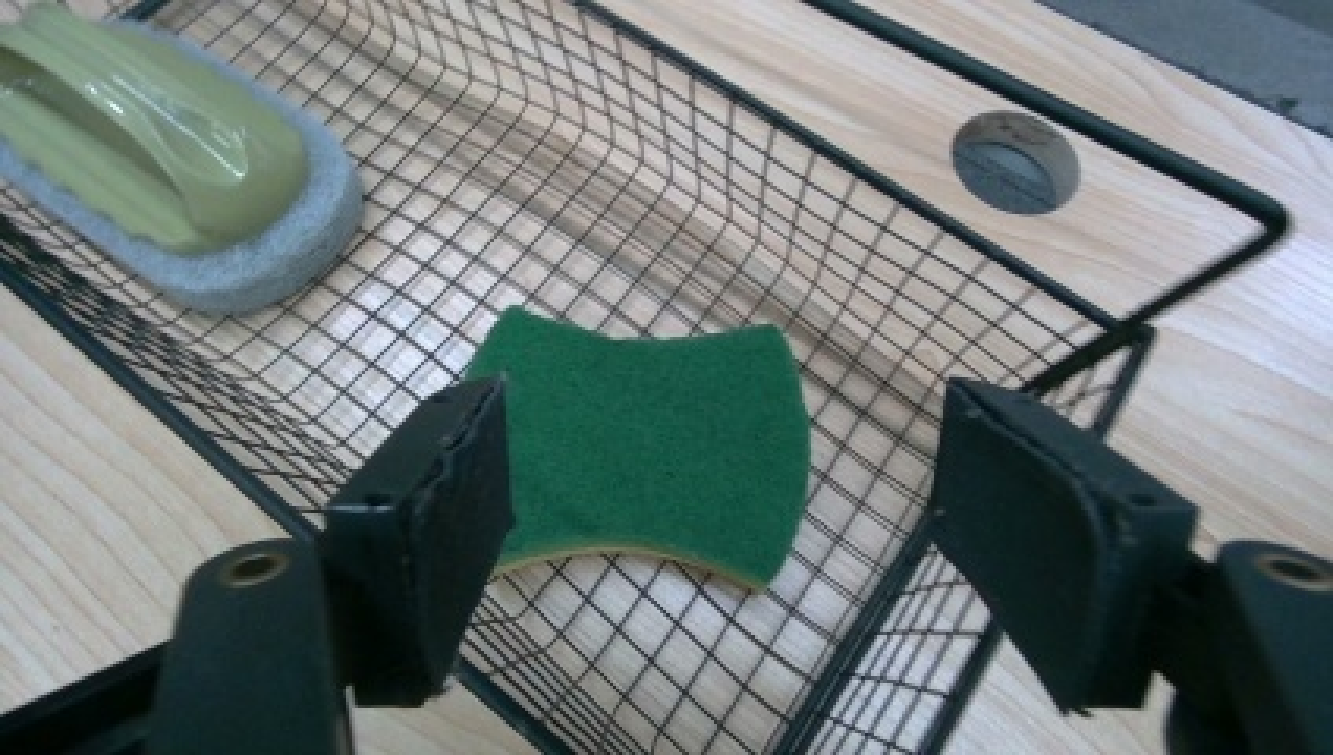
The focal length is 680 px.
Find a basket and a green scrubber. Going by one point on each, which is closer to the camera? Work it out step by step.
Basket: at (605, 196), depth ≈ 25.3 cm
Green scrubber: at (658, 426), depth ≈ 19.2 cm
Compare the depths: 19.2 < 25.3
Answer: green scrubber
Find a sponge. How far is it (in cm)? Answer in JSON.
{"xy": [227, 272], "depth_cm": 21.5}
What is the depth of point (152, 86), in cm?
20.7
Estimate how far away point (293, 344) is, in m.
0.231
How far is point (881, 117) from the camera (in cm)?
26.8
